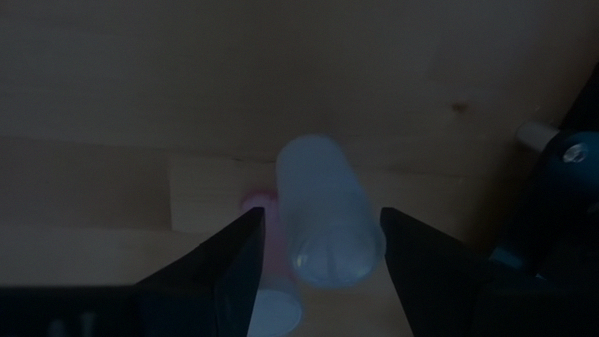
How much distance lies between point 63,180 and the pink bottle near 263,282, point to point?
Roughly 113 millimeters.
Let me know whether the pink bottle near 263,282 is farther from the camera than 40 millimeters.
Yes.
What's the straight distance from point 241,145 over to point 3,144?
Roughly 102 millimeters.
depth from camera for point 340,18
Roughly 118 millimeters.
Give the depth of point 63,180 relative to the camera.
Roughly 141 millimeters.
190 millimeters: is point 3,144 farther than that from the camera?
No.
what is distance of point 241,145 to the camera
Roughly 141 millimeters.
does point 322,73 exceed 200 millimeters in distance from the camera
No.
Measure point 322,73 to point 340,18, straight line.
Roughly 22 millimeters.
